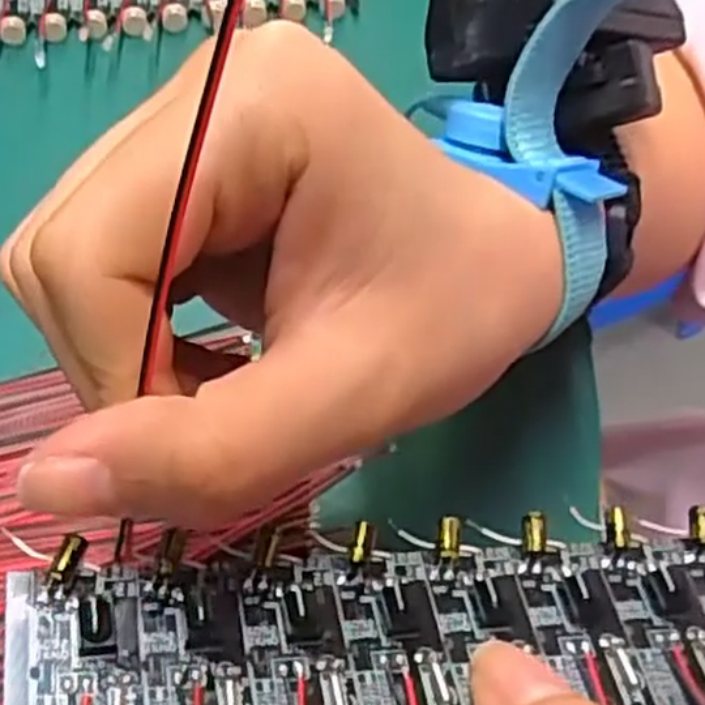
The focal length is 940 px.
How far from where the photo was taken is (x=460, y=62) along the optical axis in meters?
0.21

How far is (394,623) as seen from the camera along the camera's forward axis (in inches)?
5.81

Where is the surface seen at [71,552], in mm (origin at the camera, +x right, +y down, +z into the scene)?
(-43, 31, 137)

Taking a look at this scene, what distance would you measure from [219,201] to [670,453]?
364 millimetres

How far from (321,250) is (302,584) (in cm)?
5.3

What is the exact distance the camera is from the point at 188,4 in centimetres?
37.8

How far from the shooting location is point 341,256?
145mm

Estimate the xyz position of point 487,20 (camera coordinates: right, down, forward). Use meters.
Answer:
(0.027, -0.067, 0.201)

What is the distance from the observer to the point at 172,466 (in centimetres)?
12.7

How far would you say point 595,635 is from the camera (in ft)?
0.51

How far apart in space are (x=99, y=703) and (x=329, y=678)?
0.112 ft

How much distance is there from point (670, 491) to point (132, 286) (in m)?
0.34

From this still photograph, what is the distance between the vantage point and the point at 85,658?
0.13 meters

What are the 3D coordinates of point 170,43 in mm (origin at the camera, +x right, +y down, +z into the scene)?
(-73, -120, 372)

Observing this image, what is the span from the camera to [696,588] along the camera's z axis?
0.546 ft

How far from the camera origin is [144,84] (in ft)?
1.19
